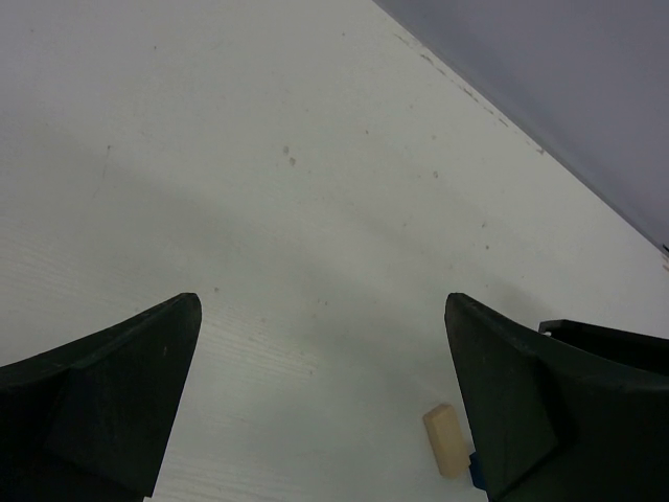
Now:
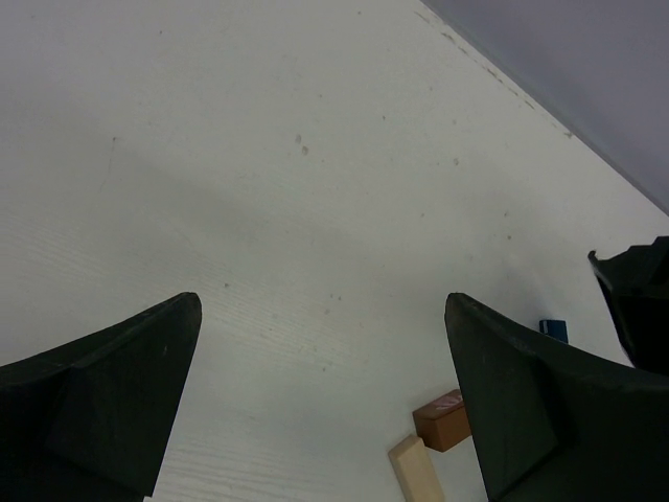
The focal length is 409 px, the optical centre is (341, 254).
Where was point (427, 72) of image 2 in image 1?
[407, 91]
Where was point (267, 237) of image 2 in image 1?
[256, 244]
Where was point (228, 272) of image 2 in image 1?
[218, 277]
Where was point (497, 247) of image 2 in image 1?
[475, 256]
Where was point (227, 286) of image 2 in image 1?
[217, 290]
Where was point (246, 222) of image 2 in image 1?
[235, 229]
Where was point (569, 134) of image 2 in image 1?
[541, 150]
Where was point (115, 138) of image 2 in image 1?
[109, 146]
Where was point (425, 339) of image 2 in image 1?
[409, 344]
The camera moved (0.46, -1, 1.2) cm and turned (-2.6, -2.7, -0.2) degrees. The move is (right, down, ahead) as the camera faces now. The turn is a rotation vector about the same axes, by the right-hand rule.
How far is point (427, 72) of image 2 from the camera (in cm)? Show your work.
Match in image 1: (407, 91)
Lens distortion: small
With the camera's turn undone = (407, 91) rotated by (2.6, 2.7, 0.2) degrees = (429, 68)
Shift in y = 68 - 72 = -4 px, too small to triangulate
Depth by eye ≈ 44.1 cm
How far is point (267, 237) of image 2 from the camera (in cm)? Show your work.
Match in image 1: (256, 244)
Lens distortion: small
With the camera's turn undone = (256, 244) rotated by (2.6, 2.7, 0.2) degrees = (276, 225)
Shift in y = 225 - 237 = -12 px
Pixels from centre = 225 - 254 = -29 px
Depth = (focal length * move down - pixels from centre * move ahead) / shift = (409 * (-1) - (-29) * 1.2) / (-12) = (-409 - (-34.8)) / (-12) = -374.2 / (-12) = 31.2 cm
